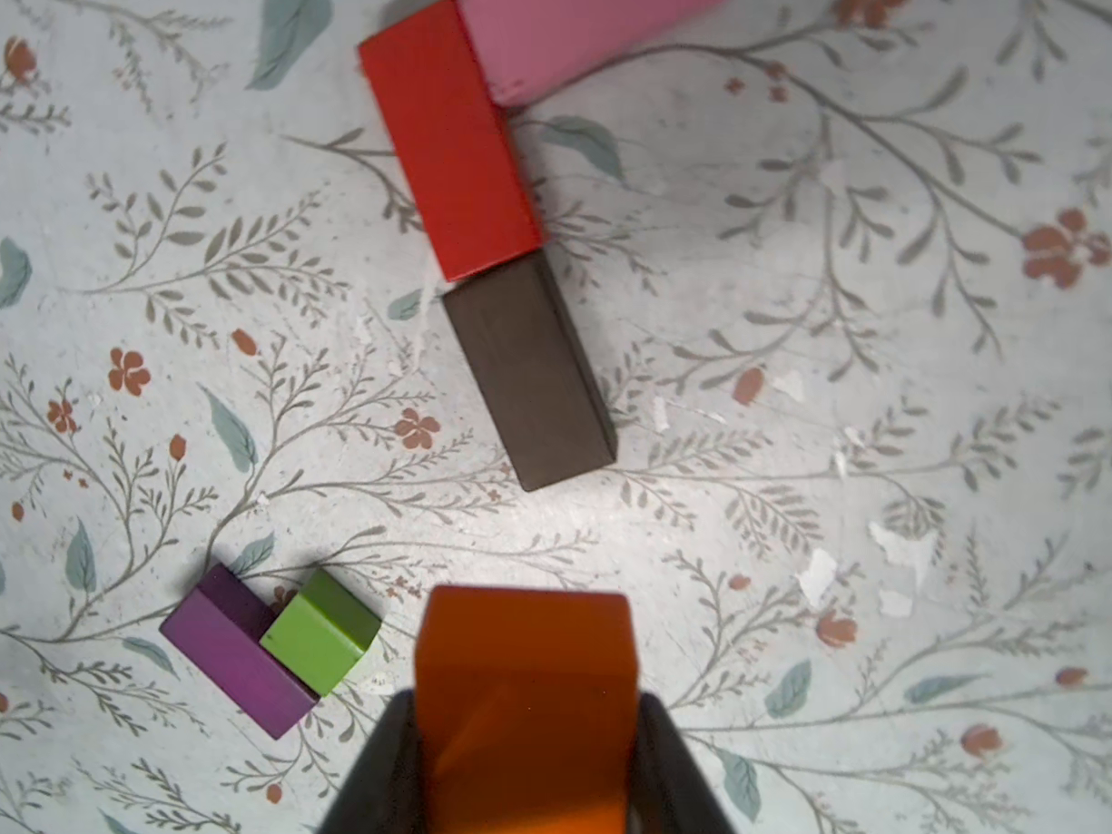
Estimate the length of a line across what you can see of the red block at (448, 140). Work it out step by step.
Physical span ≈ 2.9 cm
Edge pixels: (400, 159), (502, 120)
Span in the image = sqrt((502 - 400)^2 + (159 - 120)^2) = 109 px
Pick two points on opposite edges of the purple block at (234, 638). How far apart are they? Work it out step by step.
Physical span ≈ 5.8 cm
Edge pixels: (188, 595), (310, 709)
Span in the image = sqrt((310 - 188)^2 + (709 - 595)^2) = 167 px
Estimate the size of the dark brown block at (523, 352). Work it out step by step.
Physical span ≈ 5.9 cm
Edge pixels: (490, 271), (573, 475)
Span in the image = sqrt((573 - 490)^2 + (475 - 271)^2) = 220 px
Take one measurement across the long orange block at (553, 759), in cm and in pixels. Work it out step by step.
Physical span ≈ 2.6 cm
Edge pixels: (422, 759), (629, 759)
Span in the image = 629 - 422 = 207 px
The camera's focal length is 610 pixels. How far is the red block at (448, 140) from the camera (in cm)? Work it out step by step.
Distance = focal length * physical span / span in the image = 610 * 2.9 / 109 = 16.2 cm
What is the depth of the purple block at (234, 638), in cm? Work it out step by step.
Distance = focal length * physical span / span in the image = 610 * 5.8 / 167 = 21.2 cm
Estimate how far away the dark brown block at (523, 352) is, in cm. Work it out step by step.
Distance = focal length * physical span / span in the image = 610 * 5.9 / 220 = 16.4 cm
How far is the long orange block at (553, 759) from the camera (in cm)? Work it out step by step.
Distance = focal length * physical span / span in the image = 610 * 2.6 / 207 = 7.7 cm
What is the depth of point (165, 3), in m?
0.174
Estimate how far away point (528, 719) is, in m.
0.075
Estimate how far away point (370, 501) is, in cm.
21.0
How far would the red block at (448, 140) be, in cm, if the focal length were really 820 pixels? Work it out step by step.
Distance = focal length * physical span / span in the image = 820 * 2.9 / 109 = 21.8 cm
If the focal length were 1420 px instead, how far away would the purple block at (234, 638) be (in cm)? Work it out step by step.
Distance = focal length * physical span / span in the image = 1420 * 5.8 / 167 = 49.3 cm
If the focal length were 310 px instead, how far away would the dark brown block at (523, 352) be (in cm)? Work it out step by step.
Distance = focal length * physical span / span in the image = 310 * 5.9 / 220 = 8.3 cm
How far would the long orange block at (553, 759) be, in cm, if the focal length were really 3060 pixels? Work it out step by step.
Distance = focal length * physical span / span in the image = 3060 * 2.6 / 207 = 38.4 cm
